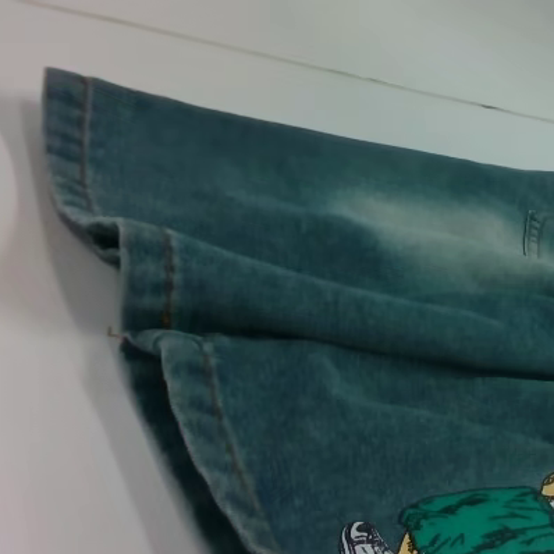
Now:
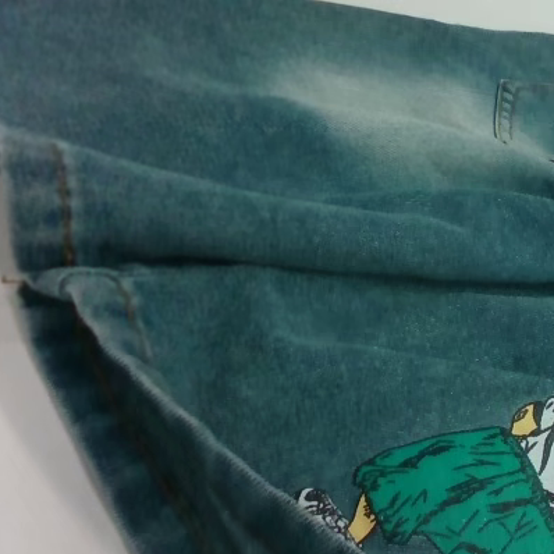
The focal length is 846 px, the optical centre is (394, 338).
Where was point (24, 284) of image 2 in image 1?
[125, 340]
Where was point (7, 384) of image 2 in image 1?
[112, 421]
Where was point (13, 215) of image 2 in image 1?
[126, 284]
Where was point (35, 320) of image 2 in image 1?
[133, 370]
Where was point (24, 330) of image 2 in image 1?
[124, 376]
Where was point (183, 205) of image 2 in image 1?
[260, 285]
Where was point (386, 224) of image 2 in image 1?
[429, 313]
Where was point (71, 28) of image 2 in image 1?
[168, 156]
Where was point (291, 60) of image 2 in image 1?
[347, 188]
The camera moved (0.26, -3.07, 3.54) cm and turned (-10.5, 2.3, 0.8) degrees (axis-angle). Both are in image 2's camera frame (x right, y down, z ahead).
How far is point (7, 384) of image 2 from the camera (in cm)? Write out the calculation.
In image 1: (112, 421)
Lens distortion: small
With the camera's turn undone = (112, 421) rotated by (10.5, -2.3, -0.8) degrees = (74, 270)
Parallax in y = 270 − 384 = -114 px
Pixels from centre = 270 − 338 = -68 px
Depth = (focal length × move down − pixels from centre × move ahead) ÷ parallax = (846 × (-3.07) − (-68) × 3.54) ÷ (-114) = (-2597.22 − (-240.72)) ÷ (-114) = -2356.5 ÷ (-114) = 20.7 cm
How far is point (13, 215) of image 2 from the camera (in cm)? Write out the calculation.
In image 1: (126, 284)
Lens distortion: small
With the camera's turn undone = (126, 284) rotated by (10.5, -2.3, -0.8) degrees = (78, 127)
Parallax in y = 127 − 215 = -88 px
Pixels from centre = 127 − 338 = -211 px
Depth = (focal length × move down − pixels from centre × move ahead) ÷ parallax = (846 × (-3.07) − (-211) × 3.54) ÷ (-88) = (-2597.22 − (-746.94)) ÷ (-88) = -1850.28 ÷ (-88) = 21.0 cm
